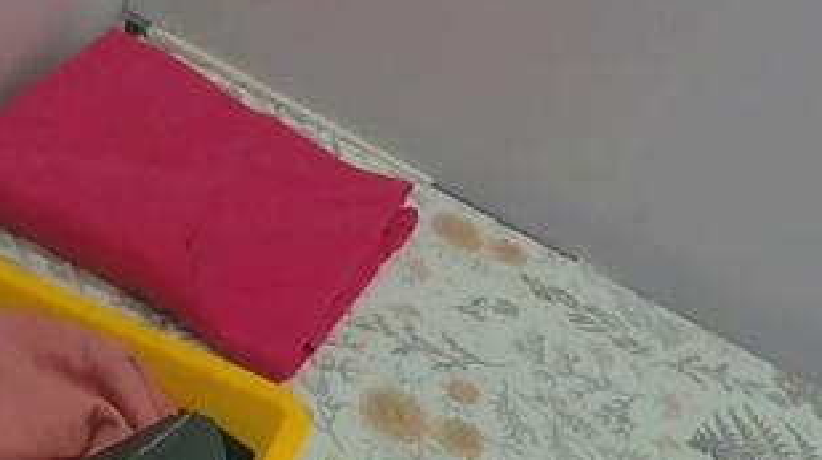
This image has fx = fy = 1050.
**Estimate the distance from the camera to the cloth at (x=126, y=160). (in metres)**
0.590

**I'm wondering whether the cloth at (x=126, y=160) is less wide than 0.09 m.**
Nope

